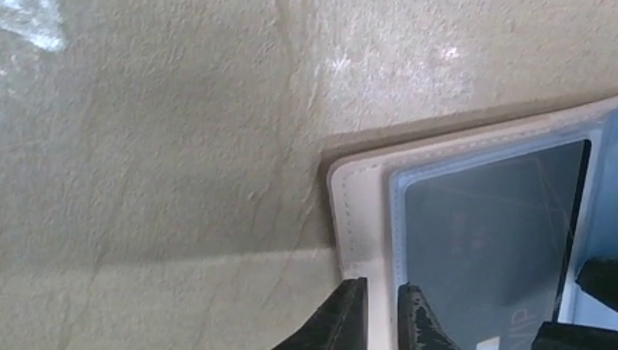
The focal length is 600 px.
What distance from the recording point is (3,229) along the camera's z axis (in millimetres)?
144

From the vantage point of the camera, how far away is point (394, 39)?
134mm

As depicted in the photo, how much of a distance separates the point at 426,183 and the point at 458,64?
0.102 feet

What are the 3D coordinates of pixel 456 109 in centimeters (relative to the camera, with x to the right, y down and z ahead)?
(3.7, -1.6, 14.6)

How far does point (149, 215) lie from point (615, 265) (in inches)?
5.09

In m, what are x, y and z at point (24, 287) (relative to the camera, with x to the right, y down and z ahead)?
(-0.066, 0.027, 0.153)

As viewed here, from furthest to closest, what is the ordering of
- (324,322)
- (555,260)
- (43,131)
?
(555,260)
(43,131)
(324,322)

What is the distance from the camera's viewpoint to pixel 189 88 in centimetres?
13.3

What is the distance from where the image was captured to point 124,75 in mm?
130

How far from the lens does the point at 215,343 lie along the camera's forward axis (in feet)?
0.571

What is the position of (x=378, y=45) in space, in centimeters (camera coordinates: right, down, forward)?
(1.6, -2.9, 13.4)

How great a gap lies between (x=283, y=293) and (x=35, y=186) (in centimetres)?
6.6

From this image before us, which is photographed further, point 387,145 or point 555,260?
point 555,260

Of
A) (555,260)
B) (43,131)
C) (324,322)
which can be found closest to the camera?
(324,322)

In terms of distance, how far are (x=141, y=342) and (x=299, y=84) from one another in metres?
0.084

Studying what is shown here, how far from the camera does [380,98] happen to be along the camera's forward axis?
141 mm

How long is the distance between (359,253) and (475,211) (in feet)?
0.109

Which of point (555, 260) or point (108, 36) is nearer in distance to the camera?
point (108, 36)

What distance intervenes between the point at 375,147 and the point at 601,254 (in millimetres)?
85

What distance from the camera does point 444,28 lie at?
134mm

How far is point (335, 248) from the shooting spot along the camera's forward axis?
163mm

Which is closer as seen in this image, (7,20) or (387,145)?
(7,20)

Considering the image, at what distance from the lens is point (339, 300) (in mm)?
126
